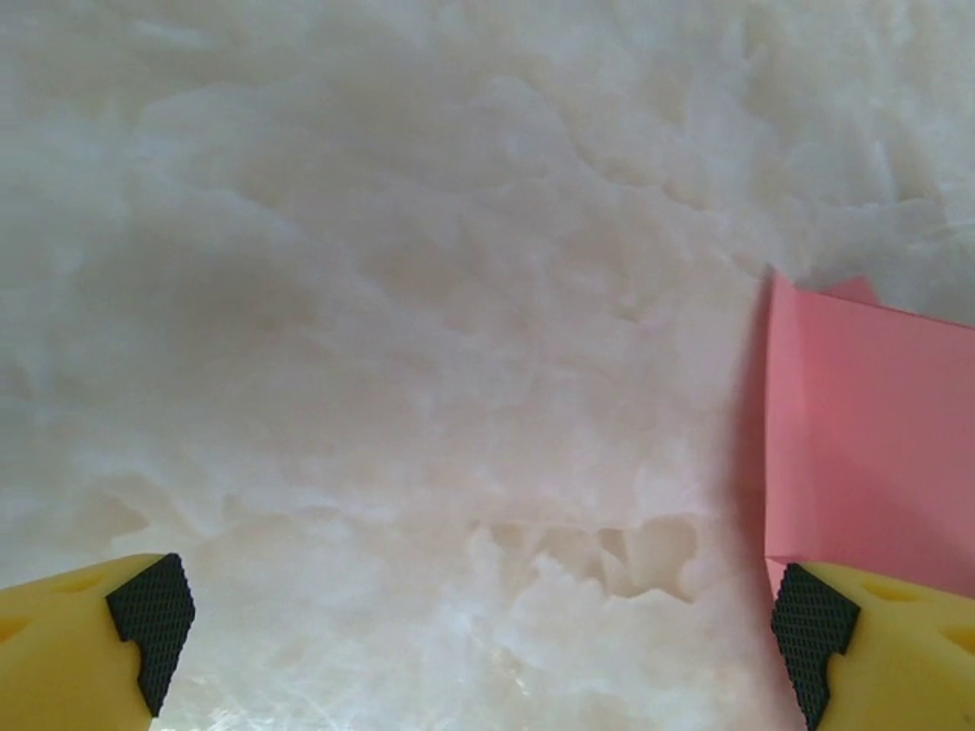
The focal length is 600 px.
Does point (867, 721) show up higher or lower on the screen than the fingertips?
Lower
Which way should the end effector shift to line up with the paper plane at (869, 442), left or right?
Right
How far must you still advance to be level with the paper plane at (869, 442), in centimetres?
About 11.2 cm
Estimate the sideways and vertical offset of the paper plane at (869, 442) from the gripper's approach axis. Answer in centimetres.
13.9 cm to the right; 4.5 cm down
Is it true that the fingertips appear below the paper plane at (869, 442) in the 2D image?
Yes
